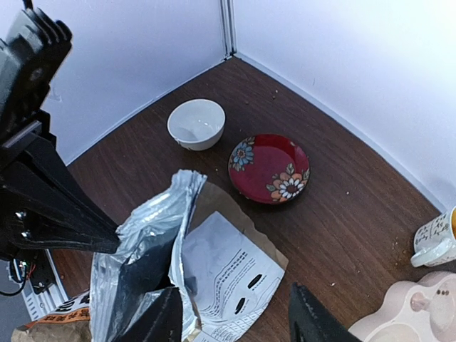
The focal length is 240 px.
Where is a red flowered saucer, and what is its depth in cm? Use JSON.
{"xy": [268, 167], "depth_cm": 47.2}
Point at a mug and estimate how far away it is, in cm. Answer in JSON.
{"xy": [434, 242], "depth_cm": 29.4}
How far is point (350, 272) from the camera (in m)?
0.36
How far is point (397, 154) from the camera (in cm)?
46.6
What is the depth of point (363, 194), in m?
0.43
